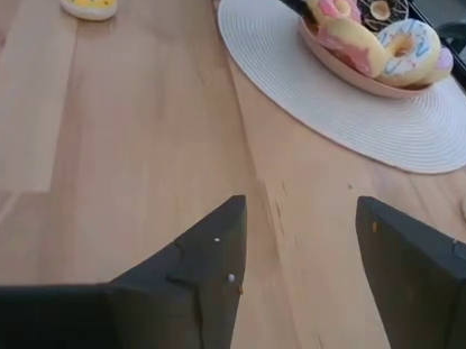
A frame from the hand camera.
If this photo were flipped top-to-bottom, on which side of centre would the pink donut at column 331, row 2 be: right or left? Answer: Right
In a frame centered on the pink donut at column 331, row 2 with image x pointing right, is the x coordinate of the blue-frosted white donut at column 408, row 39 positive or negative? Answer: Positive
